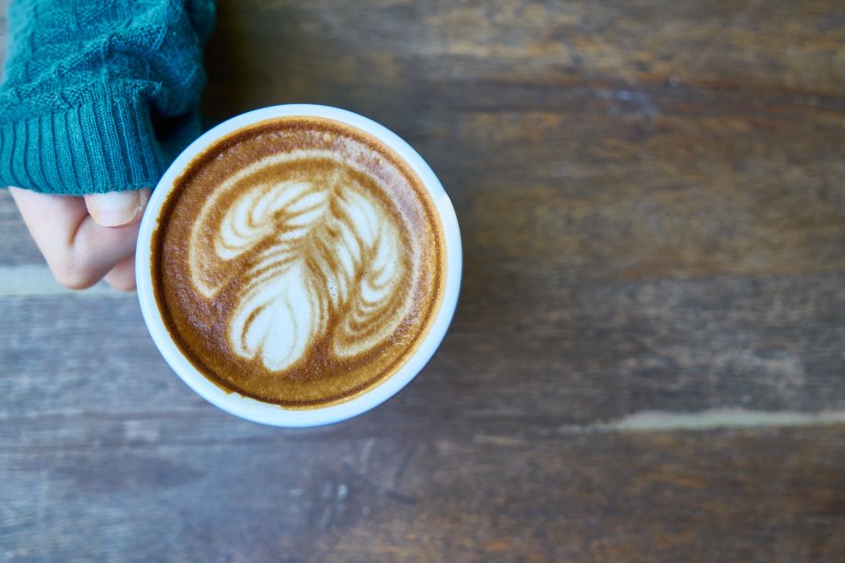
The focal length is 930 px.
Query: Estimate the distance from the camera to the coffee cup seen at column 299, row 265.
(A) 582 millimeters
(B) 298 millimeters
Result: (B)
Query: which one closer to camera, pixel column 685, row 247 or the sweater cuff seen at column 84, row 144?
(A) pixel column 685, row 247
(B) the sweater cuff seen at column 84, row 144
Result: (B)
Query: How far into the scene is the white ceramic mug seen at column 271, row 409, counting from the camera?
(A) 289 millimeters
(B) 197 millimeters
Result: (A)
Query: how far between the sweater cuff seen at column 84, row 144 and the white ceramic mug seen at column 271, row 409
(A) 101 millimeters
(B) 172 millimeters
Result: (A)
Query: How far off is pixel column 230, row 338 from whoever took this picture?
(A) 144 millimeters
(B) 295 millimeters
Result: (B)
Query: So how far away from us is pixel column 256, row 126 in this picture?
(A) 533 millimeters
(B) 300 millimeters
Result: (B)
Query: Find out if pixel column 656, row 415 is farther than 100 millimeters from the camera
(A) No
(B) Yes
Result: (B)
